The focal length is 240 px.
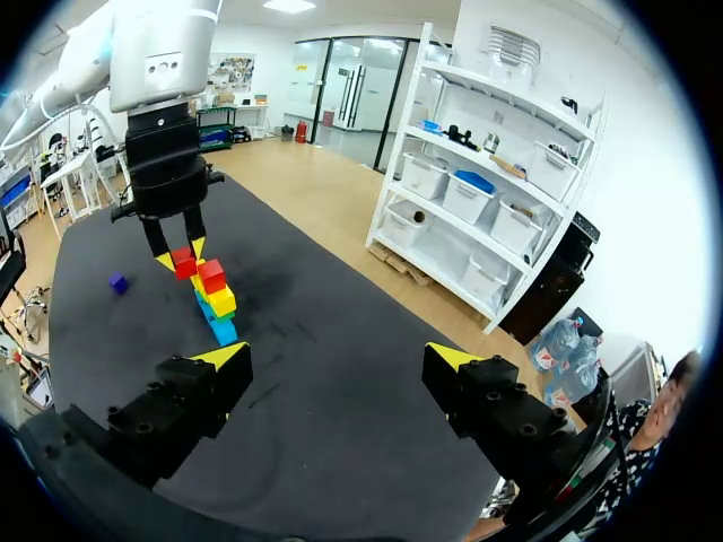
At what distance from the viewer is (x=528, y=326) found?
1244mm

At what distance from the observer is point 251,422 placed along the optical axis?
23.9 centimetres

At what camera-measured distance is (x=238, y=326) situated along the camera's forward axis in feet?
1.138

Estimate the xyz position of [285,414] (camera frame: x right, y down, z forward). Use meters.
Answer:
(-0.080, 0.199, 0.260)

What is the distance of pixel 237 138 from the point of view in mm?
3558

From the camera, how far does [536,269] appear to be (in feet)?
3.337

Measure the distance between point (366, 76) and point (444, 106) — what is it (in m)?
2.183

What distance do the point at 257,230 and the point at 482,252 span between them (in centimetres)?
143.3

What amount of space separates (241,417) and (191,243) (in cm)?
23.2

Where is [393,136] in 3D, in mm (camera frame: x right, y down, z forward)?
(679, -1817, 3028)

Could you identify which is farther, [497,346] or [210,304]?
[497,346]

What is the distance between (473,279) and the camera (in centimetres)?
136.5

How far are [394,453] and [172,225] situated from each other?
680mm

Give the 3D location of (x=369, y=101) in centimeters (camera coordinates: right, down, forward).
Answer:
(35.8, -243.4, 298.0)

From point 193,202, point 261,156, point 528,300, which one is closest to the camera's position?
point 193,202

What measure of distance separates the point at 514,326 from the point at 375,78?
352.4 cm

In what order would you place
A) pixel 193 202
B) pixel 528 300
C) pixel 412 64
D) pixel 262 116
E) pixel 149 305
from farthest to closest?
1. pixel 262 116
2. pixel 412 64
3. pixel 528 300
4. pixel 149 305
5. pixel 193 202

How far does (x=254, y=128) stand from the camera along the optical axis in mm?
3688

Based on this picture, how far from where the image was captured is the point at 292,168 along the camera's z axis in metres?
2.848

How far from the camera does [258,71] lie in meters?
2.955

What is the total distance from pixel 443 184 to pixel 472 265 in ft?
1.772

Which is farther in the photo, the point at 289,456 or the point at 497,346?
the point at 497,346

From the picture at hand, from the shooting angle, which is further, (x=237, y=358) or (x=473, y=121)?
(x=473, y=121)
